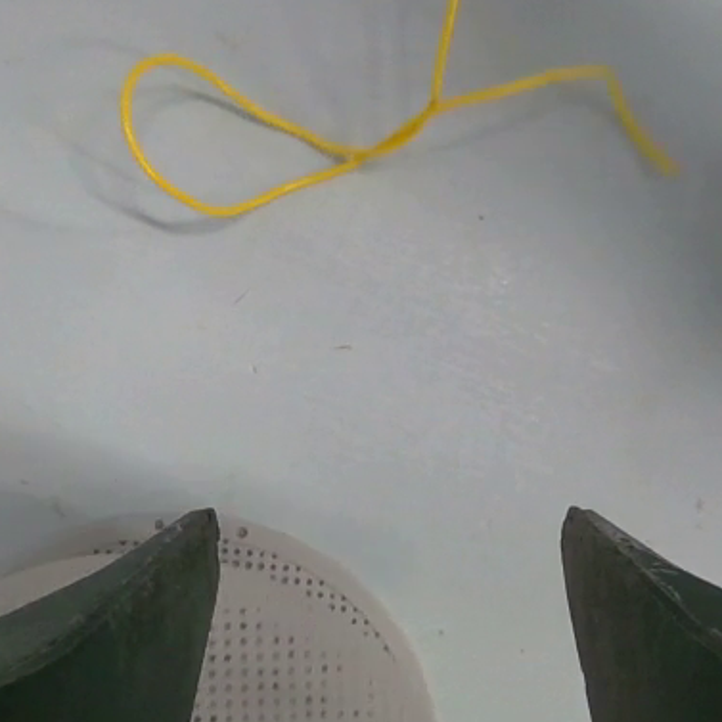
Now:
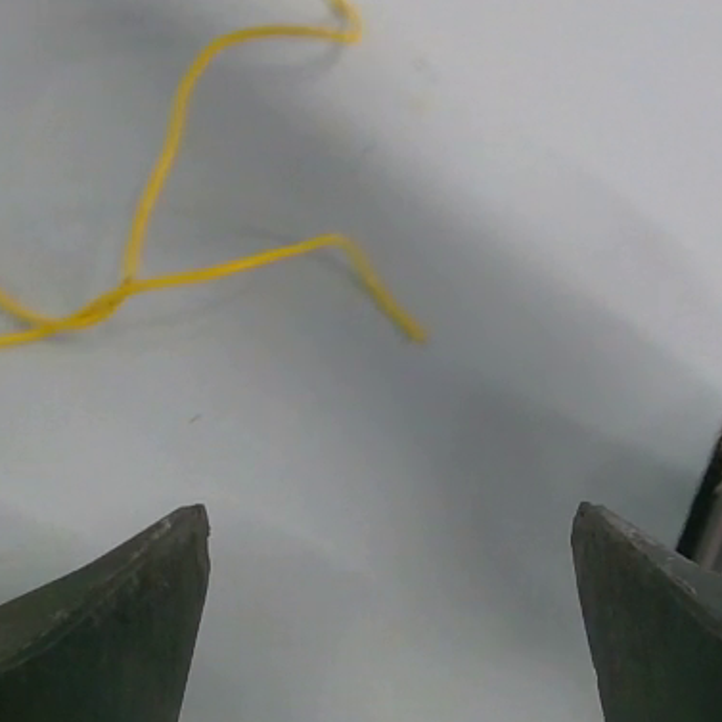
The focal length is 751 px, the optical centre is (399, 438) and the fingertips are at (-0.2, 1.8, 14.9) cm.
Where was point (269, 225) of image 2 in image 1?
[544, 55]
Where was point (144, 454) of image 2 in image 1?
[447, 258]
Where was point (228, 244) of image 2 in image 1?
[512, 70]
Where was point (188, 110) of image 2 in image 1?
out of view
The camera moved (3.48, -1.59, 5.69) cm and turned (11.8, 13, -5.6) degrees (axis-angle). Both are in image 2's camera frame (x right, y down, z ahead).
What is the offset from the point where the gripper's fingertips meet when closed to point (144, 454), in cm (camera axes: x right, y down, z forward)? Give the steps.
Same point in image 1: (447, 258)
Lens distortion: small
Without the rotation = (447, 258) rotated by (-11.8, -13, 5.6) degrees = (286, 413)
Parallax in x = 286 - 144 = 142 px
Pixels from centre = 286 - 399 = -113 px
Depth = (focal length * move right - pixels from centre * move ahead) / parallax = (751 * 3.48 - (-113) * 5.69) / 142 = (2613.48 - (-642.97)) / 142 = 3256.45 / 142 = 22.9 cm
Right of the camera = (x - centre x) * depth / focal length = (144 - 399) * 22.9 / 751 = -7.8 cm
Down from the camera = (y - centre y) * depth / focal length = (454 - 438) * 22.9 / 751 = 0.5 cm
From the fingertips = (right, down, depth) - fingertips = (-7.8, 0.5, 22.9) - (-0.2, 1.8, 14.9) = (-7.6, -1.3, 8.0) cm
Would closing now pinch that exact spot? no
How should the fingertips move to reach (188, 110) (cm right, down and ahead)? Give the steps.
Same point in image 1: out of view, so can't triangulate
Estimated depth ≈ 24.4 cm
Right of the camera ≈ -6.9 cm
Down from the camera ≈ -10.8 cm
From the fingertips = (right, down, depth) - fingertips = (-6.9, -10.8, 24.4) - (-0.2, 1.8, 14.9) = (-6.7, -12.6, 9.5) cm
Would closing now pinch that exact spot? no
